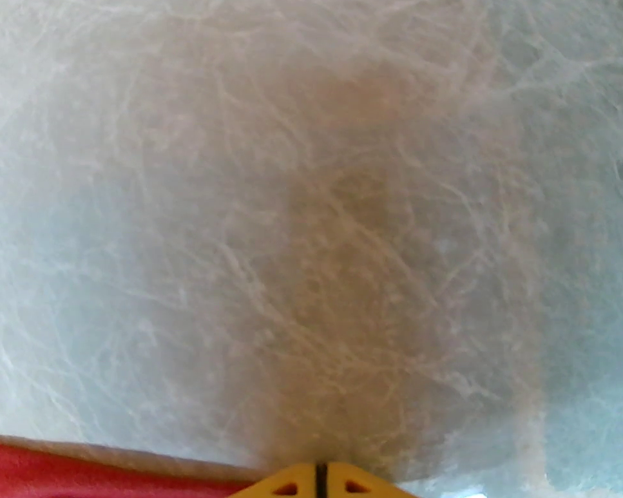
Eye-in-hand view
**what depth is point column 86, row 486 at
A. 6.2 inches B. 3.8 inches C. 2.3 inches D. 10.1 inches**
B

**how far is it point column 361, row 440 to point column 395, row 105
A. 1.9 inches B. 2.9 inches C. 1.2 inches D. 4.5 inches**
B

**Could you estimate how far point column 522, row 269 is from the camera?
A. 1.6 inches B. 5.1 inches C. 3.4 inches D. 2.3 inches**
C

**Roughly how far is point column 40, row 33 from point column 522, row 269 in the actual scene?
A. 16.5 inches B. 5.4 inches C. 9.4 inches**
B

